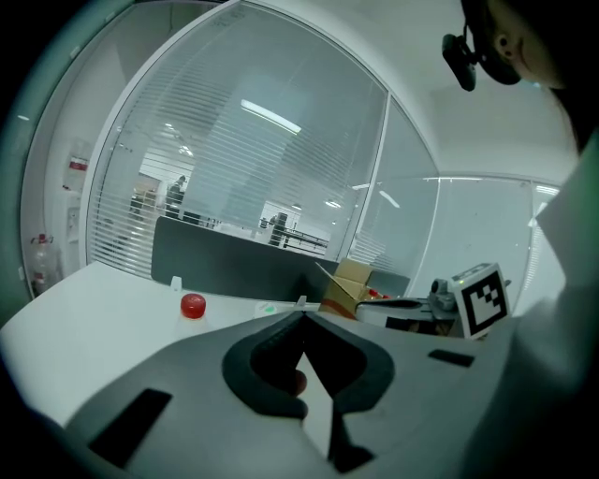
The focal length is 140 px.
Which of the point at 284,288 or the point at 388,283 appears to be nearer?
the point at 284,288

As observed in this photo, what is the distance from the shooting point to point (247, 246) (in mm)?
499

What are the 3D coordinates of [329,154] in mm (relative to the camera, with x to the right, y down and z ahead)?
(139, -424, 631)

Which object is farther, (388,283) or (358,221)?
(388,283)

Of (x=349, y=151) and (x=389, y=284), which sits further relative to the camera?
(x=389, y=284)

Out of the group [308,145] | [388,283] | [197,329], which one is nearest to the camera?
[197,329]

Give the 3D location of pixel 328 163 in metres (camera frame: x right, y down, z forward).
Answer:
(0.134, -0.380, 0.641)

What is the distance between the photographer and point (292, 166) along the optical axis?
1.894ft

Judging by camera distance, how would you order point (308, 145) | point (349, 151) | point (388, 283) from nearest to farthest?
point (308, 145), point (349, 151), point (388, 283)

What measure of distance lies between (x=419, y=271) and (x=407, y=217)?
78.9cm

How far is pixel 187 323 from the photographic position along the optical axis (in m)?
0.129

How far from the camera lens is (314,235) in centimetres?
69.9

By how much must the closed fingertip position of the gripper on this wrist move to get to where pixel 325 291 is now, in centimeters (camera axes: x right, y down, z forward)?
(11.7, 22.3, 61.3)

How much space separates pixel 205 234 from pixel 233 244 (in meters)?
0.103

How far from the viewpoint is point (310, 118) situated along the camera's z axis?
543 mm

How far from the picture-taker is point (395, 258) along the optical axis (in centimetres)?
105.3

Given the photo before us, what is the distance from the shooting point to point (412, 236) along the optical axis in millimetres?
1123

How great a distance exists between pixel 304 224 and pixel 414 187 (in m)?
1.101

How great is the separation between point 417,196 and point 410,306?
1373 millimetres

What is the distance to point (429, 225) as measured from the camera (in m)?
1.300

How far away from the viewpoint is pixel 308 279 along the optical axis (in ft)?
2.149

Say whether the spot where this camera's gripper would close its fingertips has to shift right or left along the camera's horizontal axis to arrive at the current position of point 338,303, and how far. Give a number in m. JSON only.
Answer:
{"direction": "right", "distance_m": 0.116}

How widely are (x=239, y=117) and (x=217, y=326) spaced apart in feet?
2.470

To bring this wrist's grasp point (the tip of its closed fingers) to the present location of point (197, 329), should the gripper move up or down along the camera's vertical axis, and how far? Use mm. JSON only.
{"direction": "down", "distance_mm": 61}

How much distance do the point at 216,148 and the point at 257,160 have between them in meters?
0.168

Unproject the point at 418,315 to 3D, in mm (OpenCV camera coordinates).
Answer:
(134, 87, 123)

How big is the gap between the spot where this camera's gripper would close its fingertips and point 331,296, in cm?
43.5
